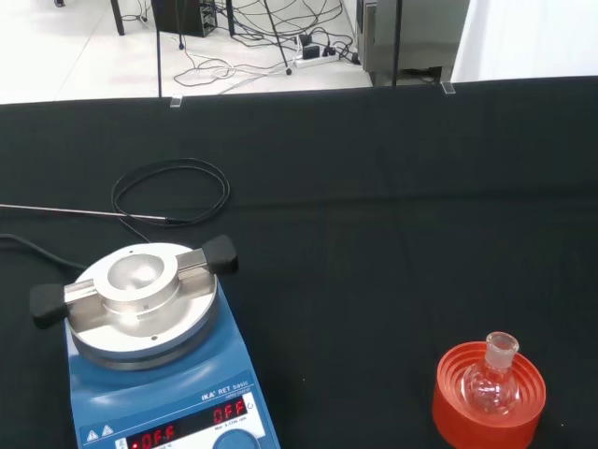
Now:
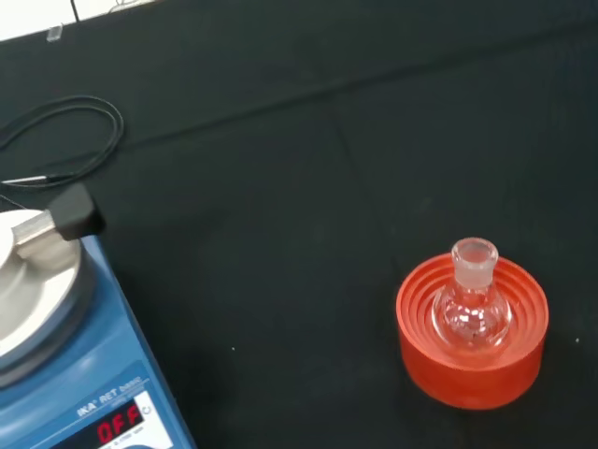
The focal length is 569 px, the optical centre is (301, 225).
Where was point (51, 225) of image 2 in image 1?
[204, 260]
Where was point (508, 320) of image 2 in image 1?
[516, 397]
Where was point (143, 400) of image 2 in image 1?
[248, 398]
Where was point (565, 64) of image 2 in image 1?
[583, 217]
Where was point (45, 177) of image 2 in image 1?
[165, 218]
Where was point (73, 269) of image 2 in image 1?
[211, 295]
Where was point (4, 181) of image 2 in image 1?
[132, 215]
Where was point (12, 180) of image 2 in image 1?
[139, 215]
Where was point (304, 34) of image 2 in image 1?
[379, 147]
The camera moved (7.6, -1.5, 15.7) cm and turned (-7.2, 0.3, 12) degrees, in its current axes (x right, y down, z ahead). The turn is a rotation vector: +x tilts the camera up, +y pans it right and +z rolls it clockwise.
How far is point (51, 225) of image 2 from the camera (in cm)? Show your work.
Match in image 1: (204, 260)
Lens distortion: small
With the camera's turn undone = (204, 260) rotated by (7.2, -0.3, -12) degrees = (203, 209)
Parallax in x = 203 - 51 = 152 px
Pixels from centre = 203 - 301 = -98 px
Depth = (focal length · move right - pixels from centre · move ahead) / parallax = (569 · 7.6 - (-98) · 15.7) / 152 = (4324.4 - (-1538.6)) / 152 = 5863 / 152 = 38.6 cm
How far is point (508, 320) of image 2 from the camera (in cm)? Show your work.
Match in image 1: (516, 397)
Lens distortion: small
With the camera's turn undone = (516, 397) rotated by (7.2, -0.3, -12) degrees = (530, 275)
Parallax in y = 275 - 320 = -45 px
Pixels from centre = 275 - 225 = 50 px
Depth = (focal length · move down - pixels from centre · move ahead) / parallax = (569 · (-1.5) - 50 · 15.7) / (-45) = (-853.5 - 785) / (-45) = -1638.5 / (-45) = 36.4 cm
